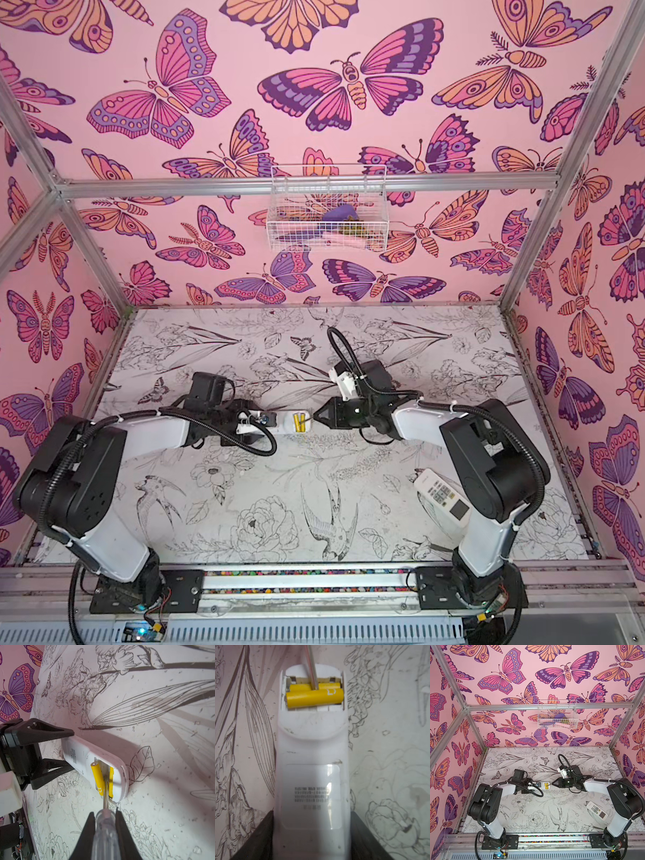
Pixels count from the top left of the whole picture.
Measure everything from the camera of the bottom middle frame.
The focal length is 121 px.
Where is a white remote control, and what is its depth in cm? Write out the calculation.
Location: (312, 756)
Endpoints: (276, 761), (348, 761)
Apparent size = 348 - 276 = 72 px
True size ≈ 5.3 cm
Depth = focal length × true size / apparent size = 121 × 5.3 / 72 = 8.9 cm
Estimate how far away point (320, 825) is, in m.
0.081
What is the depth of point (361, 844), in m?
0.072
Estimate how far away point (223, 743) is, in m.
0.185
